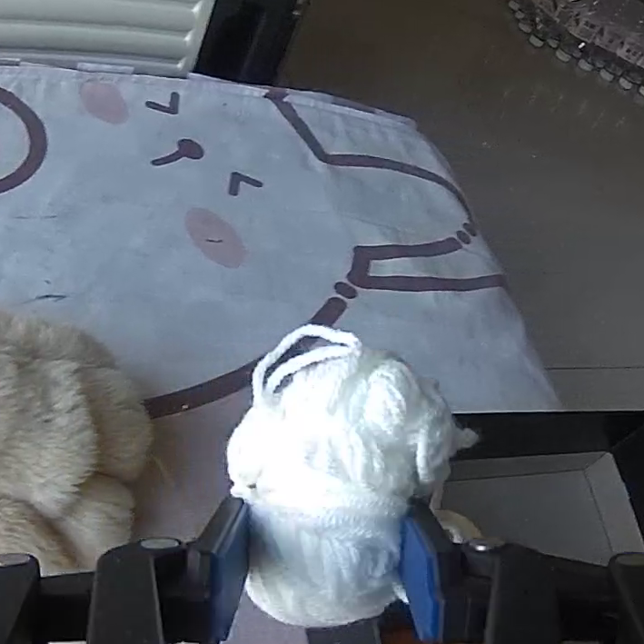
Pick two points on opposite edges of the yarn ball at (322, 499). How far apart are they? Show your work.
Real size: about 6.5 cm
Edges: (269, 617), (390, 353)
Apparent size = sqrt((390 - 269)^2 + (617 - 353)^2) = 290 px
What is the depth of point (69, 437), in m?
0.23
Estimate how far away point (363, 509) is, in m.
0.14
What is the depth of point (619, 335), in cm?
77.5
